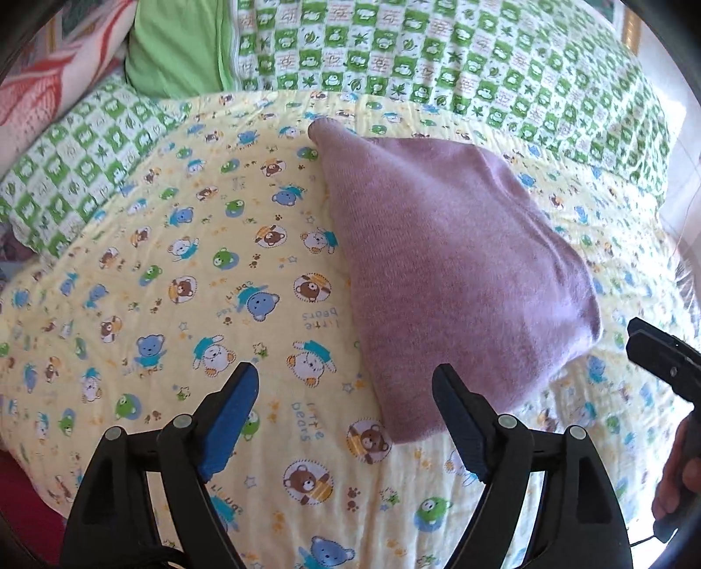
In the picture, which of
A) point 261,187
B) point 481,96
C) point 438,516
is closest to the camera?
point 438,516

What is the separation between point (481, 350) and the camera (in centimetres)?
15.8

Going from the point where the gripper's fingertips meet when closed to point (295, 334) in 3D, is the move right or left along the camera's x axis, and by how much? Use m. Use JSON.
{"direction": "left", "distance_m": 0.038}

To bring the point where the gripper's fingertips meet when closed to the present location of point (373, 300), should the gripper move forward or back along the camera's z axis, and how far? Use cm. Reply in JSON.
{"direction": "forward", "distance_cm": 4.5}

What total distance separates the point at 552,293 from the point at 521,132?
0.443 meters

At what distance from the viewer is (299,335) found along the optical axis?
20.7cm

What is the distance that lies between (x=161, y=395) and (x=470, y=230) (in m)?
0.273

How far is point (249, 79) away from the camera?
0.363m

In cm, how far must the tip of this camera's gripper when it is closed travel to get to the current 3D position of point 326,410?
6.6

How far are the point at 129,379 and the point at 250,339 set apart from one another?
0.389 ft

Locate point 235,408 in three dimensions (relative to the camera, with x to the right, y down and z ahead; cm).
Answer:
(-4.0, 4.2, 8.8)

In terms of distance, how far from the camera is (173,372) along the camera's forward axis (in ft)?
0.581

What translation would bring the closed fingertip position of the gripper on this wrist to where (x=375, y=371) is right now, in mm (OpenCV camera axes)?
(20, 15, 39)

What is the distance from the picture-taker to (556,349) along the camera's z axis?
15.6 cm

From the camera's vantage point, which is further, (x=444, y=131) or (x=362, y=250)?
(x=444, y=131)

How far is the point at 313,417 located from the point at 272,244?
166mm

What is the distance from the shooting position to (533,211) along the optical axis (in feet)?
0.750

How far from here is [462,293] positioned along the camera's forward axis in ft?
0.532

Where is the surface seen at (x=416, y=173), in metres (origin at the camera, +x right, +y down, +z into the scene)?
(0.065, -0.109, 0.221)

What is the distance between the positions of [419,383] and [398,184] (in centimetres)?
15.0

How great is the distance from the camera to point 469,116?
398 millimetres

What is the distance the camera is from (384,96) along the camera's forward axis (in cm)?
37.9

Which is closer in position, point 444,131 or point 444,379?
point 444,379

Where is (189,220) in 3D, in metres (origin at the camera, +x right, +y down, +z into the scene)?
(-0.179, -0.085, 0.268)

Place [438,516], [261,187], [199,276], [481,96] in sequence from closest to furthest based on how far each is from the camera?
[438,516]
[199,276]
[261,187]
[481,96]

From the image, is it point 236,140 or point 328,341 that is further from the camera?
point 236,140

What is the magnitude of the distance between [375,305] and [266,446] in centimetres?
12.1
